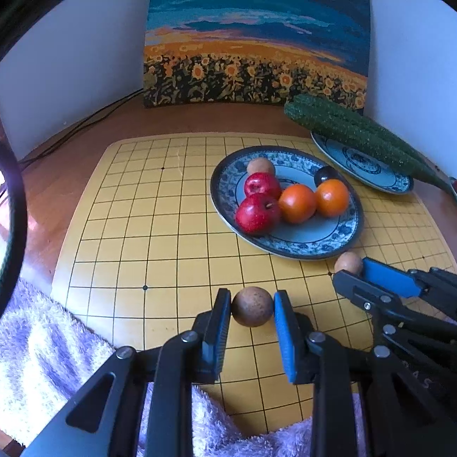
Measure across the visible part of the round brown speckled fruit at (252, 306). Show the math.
Real span ≈ 2.3 cm
Edges: (252, 286), (252, 327)
Apparent span = 327 − 286 = 41 px
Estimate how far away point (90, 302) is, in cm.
12.1
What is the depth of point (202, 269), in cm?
15.2
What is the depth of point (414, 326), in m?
0.081
